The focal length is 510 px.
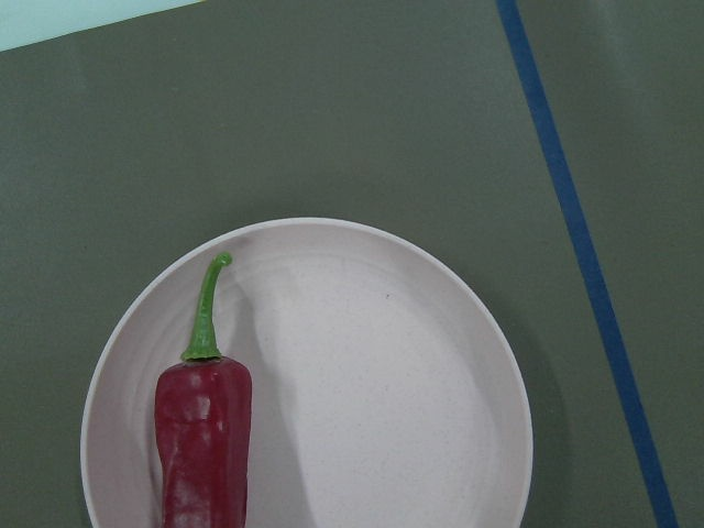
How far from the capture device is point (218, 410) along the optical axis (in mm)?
220

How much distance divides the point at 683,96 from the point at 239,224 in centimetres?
24.5

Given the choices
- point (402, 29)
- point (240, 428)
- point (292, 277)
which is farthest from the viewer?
point (402, 29)

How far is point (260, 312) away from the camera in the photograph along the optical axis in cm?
25.4

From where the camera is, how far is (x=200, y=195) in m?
0.26

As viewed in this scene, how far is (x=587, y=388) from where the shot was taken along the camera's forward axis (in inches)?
10.03

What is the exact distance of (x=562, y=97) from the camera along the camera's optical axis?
0.27 metres

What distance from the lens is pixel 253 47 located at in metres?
0.27

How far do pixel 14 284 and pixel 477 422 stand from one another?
241 mm

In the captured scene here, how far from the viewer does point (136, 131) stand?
26.7 centimetres

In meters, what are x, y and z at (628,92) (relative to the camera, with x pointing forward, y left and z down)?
(0.271, -0.147, -0.092)

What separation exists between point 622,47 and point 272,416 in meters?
0.27

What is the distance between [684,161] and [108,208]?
30.2 cm

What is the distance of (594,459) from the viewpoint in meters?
0.25

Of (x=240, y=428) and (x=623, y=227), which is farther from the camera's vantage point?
(x=623, y=227)

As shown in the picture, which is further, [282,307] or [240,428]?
[282,307]

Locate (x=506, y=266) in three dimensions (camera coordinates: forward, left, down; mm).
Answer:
(261, -79, 0)

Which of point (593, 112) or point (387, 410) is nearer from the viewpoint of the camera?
point (387, 410)

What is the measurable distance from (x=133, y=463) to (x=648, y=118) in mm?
313

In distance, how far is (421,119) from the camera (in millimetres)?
268

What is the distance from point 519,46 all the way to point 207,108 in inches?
6.68

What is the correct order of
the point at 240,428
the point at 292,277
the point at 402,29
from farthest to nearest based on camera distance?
the point at 402,29, the point at 292,277, the point at 240,428

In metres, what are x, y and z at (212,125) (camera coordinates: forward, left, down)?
(0.268, 0.073, -0.074)
